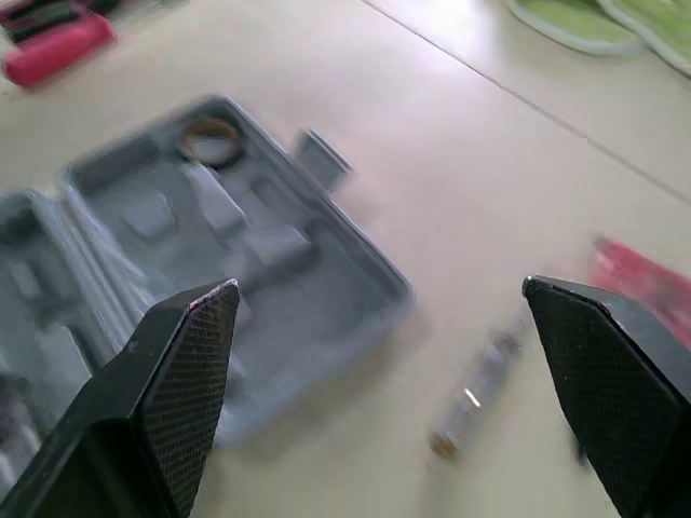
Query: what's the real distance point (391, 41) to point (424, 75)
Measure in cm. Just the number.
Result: 4.9
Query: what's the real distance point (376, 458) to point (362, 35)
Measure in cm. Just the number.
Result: 32.3
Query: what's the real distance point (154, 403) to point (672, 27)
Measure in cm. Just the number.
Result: 45.1
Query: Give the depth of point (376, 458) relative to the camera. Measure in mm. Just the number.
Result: 194
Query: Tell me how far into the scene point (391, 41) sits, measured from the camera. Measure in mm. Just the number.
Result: 349
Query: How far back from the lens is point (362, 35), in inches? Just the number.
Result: 13.9
